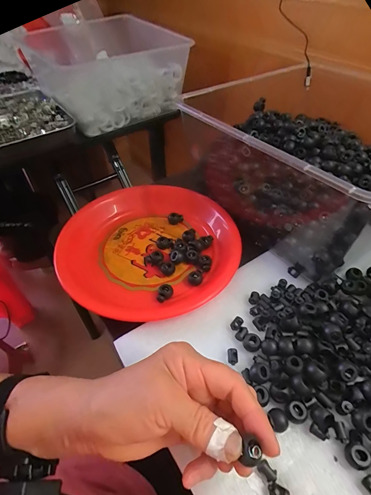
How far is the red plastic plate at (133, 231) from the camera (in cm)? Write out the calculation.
Endpoints: (53, 253), (242, 253)
Actual size ≈ 24.4 cm
Size in pixels = 242 − 53 = 189 px
Focal length ≈ 290 px
Distance = focal length × actual size / size in pixels = 290 × 24.4 / 189 = 37.4 cm
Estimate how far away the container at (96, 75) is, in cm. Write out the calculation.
Endpoints: (19, 45), (192, 45)
Actual size ≈ 37.1 cm
Size in pixels = 192 − 19 = 173 px
Distance = focal length × actual size / size in pixels = 290 × 37.1 / 173 = 62.2 cm
